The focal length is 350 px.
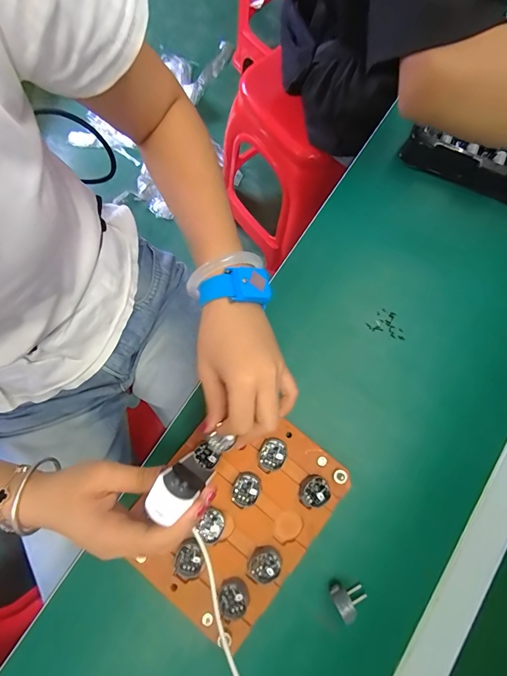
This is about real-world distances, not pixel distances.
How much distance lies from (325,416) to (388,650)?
0.662ft

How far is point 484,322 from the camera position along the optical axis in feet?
1.328

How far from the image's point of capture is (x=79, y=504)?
0.819 feet

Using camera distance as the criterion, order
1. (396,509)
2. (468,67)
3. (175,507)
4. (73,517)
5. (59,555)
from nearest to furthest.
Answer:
(175,507)
(73,517)
(468,67)
(396,509)
(59,555)

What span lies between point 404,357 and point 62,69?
37.2cm

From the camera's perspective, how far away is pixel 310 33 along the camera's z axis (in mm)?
568

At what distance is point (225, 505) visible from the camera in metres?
0.335

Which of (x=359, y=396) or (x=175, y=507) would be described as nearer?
(x=175, y=507)

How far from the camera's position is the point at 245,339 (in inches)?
10.61

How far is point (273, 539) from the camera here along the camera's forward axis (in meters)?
0.330

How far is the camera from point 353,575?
334mm

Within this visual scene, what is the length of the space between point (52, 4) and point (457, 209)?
434 millimetres

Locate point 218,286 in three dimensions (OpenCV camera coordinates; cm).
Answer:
(-2.8, -4.1, 28.2)

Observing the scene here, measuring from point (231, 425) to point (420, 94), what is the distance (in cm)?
33.6

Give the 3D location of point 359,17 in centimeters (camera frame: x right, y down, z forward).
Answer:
(11.5, -34.8, 38.5)

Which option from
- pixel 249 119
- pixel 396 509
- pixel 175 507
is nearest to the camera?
pixel 175 507

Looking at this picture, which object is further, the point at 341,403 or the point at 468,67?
the point at 341,403

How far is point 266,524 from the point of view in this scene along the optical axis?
0.333 metres

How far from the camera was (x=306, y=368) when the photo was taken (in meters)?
0.388

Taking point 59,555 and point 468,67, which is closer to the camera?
point 468,67

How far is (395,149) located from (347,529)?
43.0 centimetres

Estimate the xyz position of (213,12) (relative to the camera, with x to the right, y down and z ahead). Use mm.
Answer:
(-155, -1253, 1368)

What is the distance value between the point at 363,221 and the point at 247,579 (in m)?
0.406
